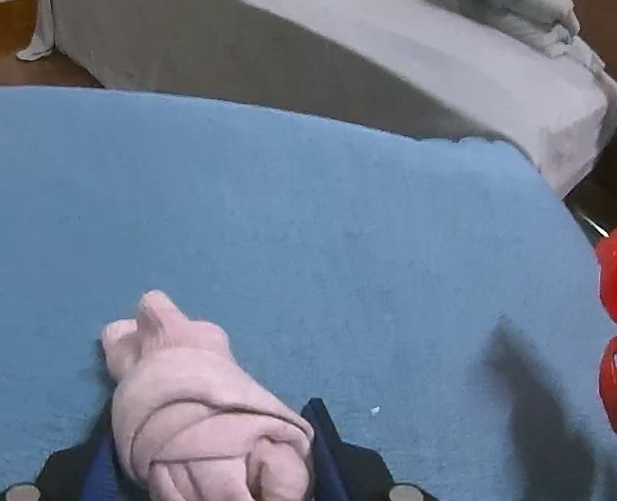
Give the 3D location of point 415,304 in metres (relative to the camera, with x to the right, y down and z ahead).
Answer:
(0.044, 0.021, 0.182)

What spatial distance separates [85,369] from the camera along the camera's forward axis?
0.402ft

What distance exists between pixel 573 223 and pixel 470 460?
23.3cm

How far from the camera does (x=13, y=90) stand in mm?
232

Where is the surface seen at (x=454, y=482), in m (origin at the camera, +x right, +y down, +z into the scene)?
(0.051, 0.072, 0.129)

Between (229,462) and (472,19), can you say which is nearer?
(229,462)

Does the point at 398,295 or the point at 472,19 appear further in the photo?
the point at 472,19

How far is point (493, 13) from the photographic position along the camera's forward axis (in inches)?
52.75

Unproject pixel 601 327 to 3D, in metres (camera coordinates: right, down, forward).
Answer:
(0.168, 0.037, 0.215)

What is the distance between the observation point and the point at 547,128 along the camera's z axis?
0.651 metres

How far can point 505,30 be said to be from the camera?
135.2 cm

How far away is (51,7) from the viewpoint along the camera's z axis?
1.336 metres

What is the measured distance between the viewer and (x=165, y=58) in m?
1.009

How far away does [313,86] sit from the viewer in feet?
2.476

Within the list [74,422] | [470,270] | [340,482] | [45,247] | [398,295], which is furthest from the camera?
[470,270]

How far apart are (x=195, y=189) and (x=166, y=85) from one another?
0.980 meters

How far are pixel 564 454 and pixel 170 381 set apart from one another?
0.510ft

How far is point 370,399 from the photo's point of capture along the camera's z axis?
144 millimetres

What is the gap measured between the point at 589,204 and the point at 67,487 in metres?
1.983

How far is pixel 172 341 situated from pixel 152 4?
112.2 centimetres

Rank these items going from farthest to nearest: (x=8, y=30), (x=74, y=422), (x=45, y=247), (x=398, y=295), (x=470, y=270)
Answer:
1. (x=8, y=30)
2. (x=470, y=270)
3. (x=398, y=295)
4. (x=45, y=247)
5. (x=74, y=422)

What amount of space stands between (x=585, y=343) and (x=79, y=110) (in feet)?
0.983

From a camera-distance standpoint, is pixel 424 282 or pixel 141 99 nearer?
pixel 424 282
